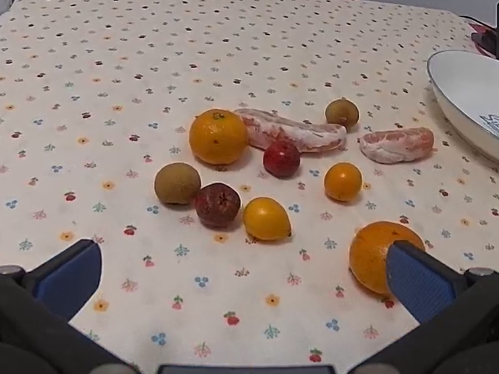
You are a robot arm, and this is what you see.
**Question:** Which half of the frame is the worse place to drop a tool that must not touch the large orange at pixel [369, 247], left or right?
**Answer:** right

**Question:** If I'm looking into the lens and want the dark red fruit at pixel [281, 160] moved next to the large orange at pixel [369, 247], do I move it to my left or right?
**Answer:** left

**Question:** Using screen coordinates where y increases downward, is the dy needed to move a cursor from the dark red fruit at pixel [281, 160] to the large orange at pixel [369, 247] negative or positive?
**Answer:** positive

